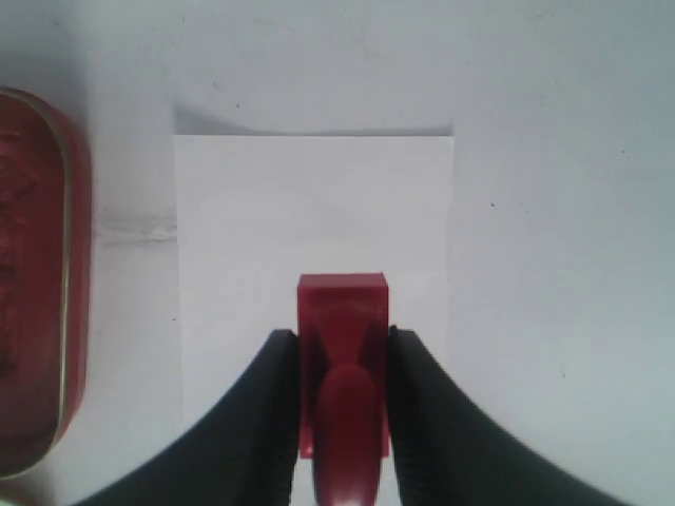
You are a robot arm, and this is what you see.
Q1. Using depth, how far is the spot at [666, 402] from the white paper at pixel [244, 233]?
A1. ~18.7 cm

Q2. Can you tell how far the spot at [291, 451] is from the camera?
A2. ~10.2 cm

